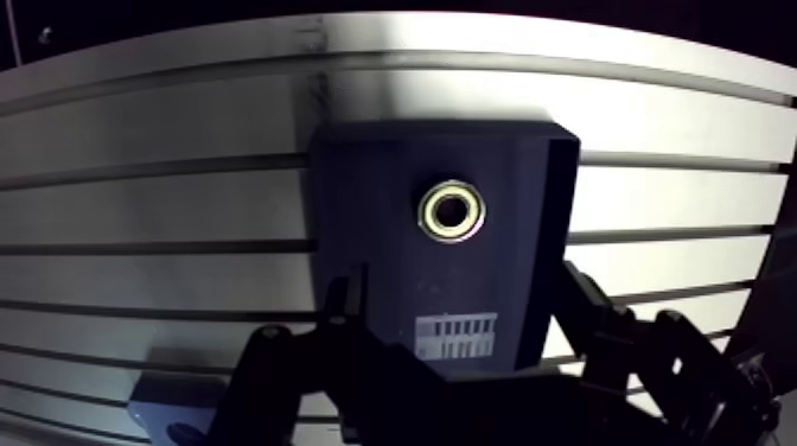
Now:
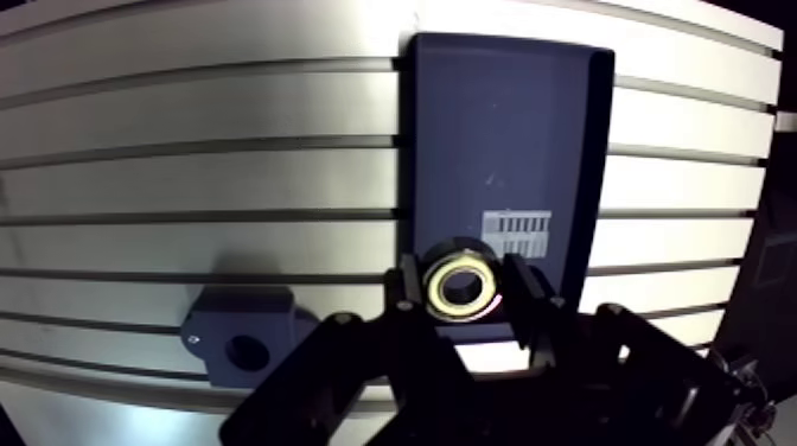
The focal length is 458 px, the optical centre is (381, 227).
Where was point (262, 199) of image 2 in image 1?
[179, 301]
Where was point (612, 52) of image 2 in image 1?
[577, 140]
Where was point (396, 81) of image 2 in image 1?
[298, 180]
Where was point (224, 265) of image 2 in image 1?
[157, 354]
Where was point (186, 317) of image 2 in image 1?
[130, 397]
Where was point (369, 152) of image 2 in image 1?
[279, 258]
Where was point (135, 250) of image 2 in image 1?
[75, 337]
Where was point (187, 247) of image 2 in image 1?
[119, 338]
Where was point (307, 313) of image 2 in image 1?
hidden
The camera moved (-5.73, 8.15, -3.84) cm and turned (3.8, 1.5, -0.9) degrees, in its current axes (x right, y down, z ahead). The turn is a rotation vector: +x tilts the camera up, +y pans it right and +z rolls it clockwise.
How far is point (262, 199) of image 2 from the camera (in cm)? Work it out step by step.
Same point in image 1: (179, 301)
Lens distortion: too large to triangulate
Depth ≈ 30.0 cm
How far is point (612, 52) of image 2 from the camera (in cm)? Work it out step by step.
Same point in image 1: (577, 140)
Lens distortion: too large to triangulate
Depth ≈ 24.0 cm
